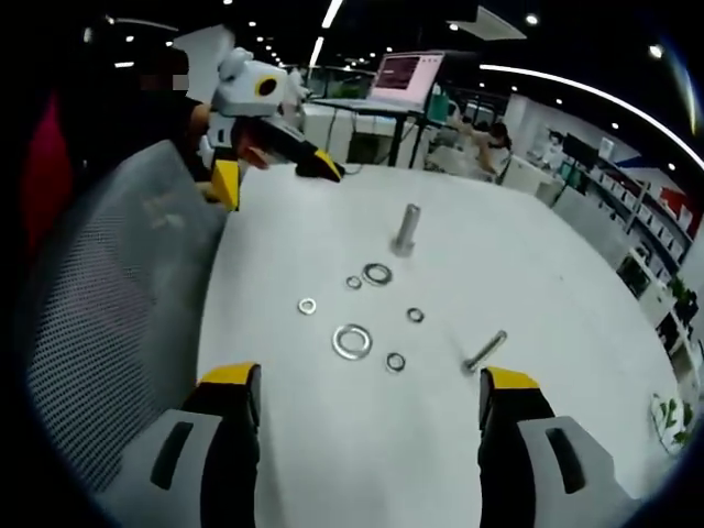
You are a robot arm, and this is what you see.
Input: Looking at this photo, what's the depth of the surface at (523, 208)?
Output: 0.627 m.
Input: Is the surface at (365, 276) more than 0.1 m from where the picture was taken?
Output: Yes.
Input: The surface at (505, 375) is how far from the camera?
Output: 0.088 m.
